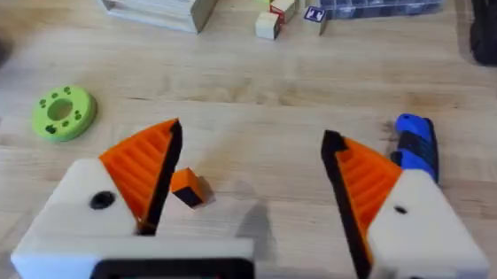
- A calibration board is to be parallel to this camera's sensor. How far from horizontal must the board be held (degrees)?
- 23 degrees
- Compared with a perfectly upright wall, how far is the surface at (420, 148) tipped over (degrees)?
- 85 degrees
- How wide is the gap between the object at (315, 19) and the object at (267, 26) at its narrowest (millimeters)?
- 37 mm
